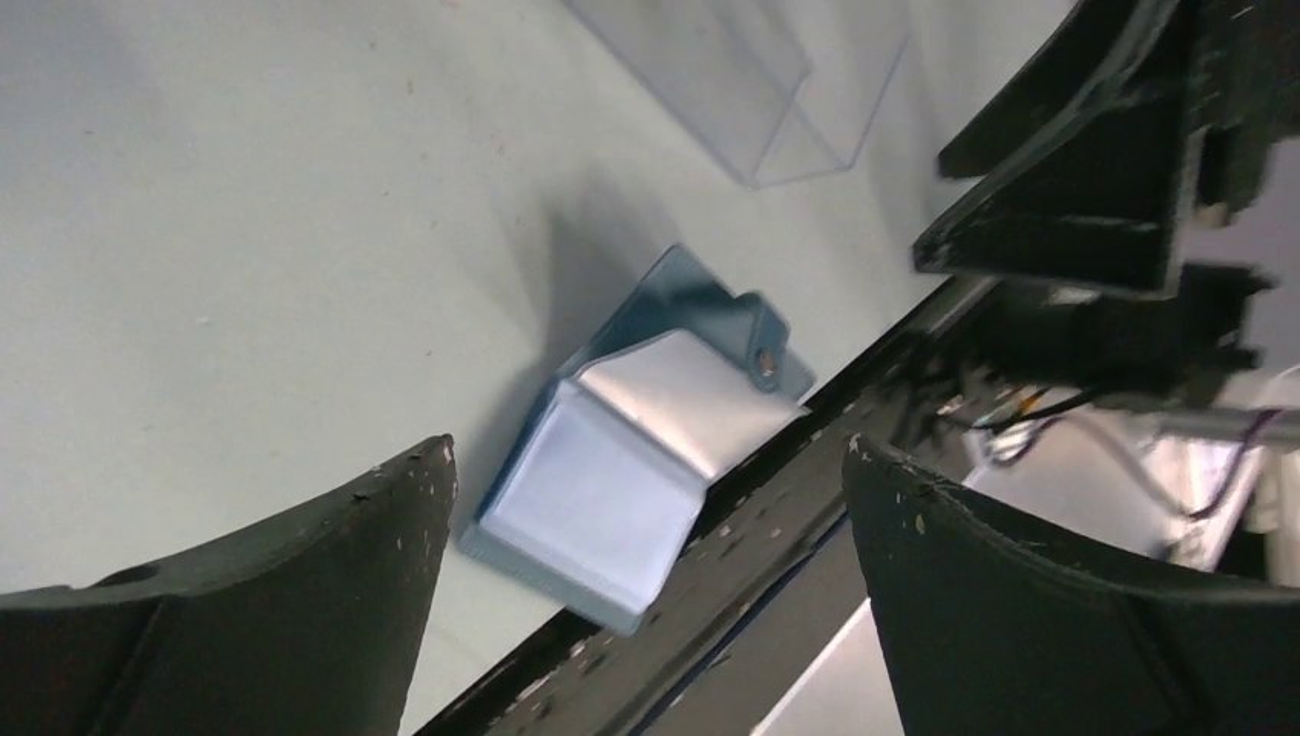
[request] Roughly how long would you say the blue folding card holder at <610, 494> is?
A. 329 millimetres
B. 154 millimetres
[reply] B
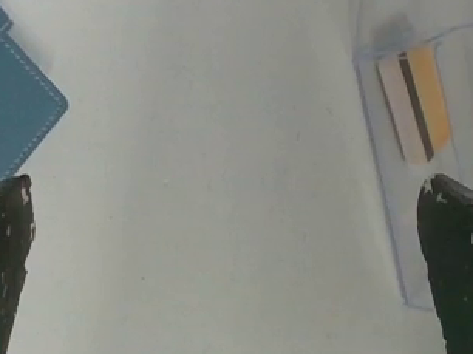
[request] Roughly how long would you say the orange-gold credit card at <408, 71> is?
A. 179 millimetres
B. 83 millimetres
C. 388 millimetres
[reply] B
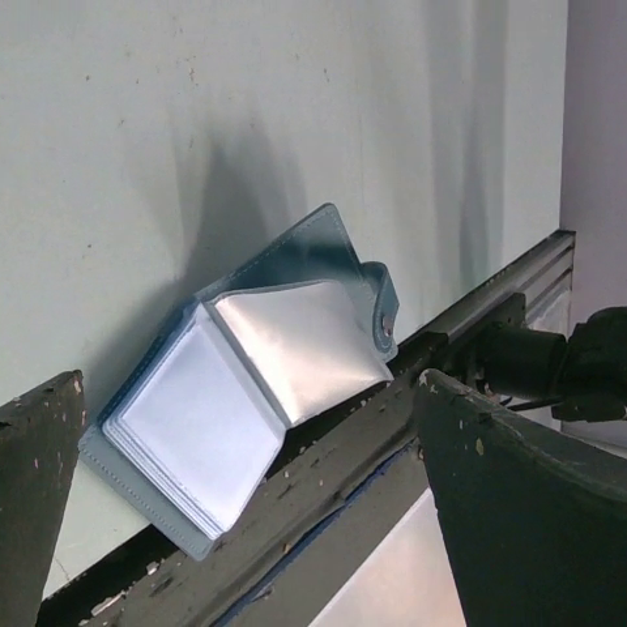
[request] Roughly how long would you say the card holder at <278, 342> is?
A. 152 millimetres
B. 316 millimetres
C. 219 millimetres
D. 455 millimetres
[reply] A
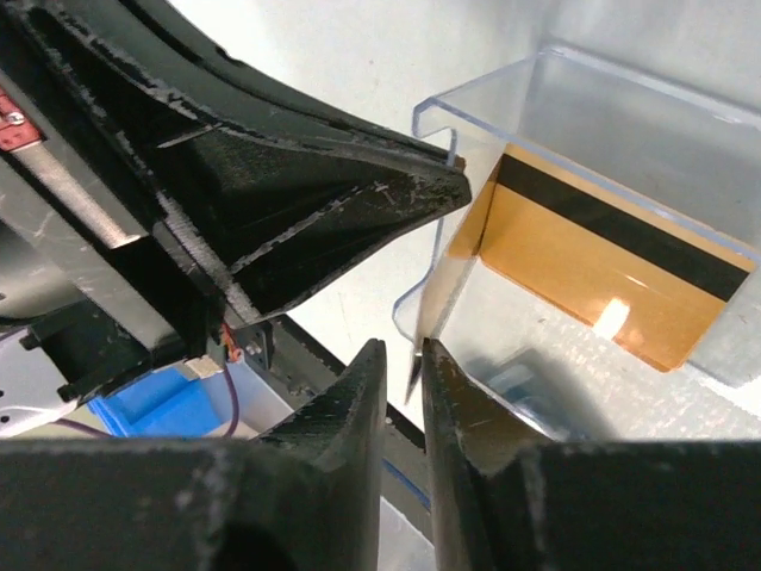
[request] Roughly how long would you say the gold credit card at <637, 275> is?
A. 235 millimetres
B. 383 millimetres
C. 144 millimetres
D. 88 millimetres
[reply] D
